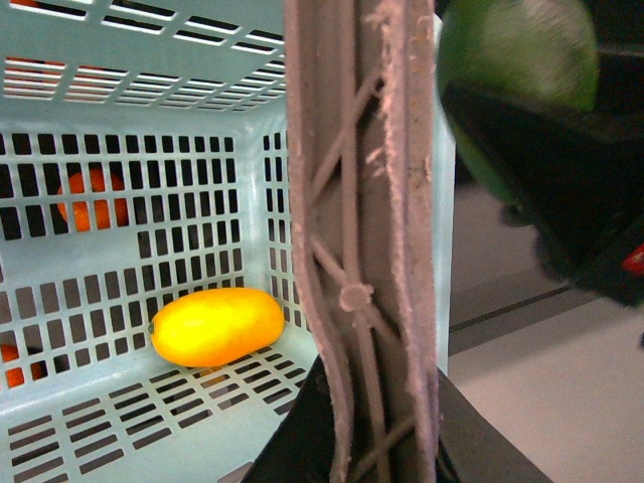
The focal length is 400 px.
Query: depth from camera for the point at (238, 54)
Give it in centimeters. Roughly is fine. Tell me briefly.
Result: The camera is 21 centimetres from the point at (238, 54).
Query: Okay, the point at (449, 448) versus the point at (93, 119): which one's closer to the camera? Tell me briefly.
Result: I'd say the point at (449, 448).
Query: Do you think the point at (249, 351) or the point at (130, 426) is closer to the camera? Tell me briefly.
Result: The point at (130, 426) is the nearer one.
